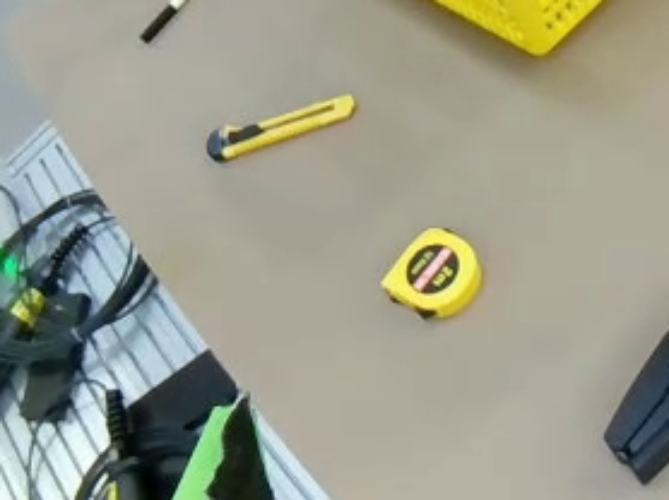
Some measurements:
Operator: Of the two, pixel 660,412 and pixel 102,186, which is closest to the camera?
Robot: pixel 660,412
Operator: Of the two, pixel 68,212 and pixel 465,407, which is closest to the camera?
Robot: pixel 465,407
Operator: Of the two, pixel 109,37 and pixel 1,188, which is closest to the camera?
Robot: pixel 109,37
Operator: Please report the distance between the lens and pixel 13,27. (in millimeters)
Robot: approximately 1093mm
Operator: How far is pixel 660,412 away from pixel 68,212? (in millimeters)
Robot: approximately 797mm
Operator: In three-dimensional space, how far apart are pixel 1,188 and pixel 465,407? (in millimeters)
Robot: approximately 808mm
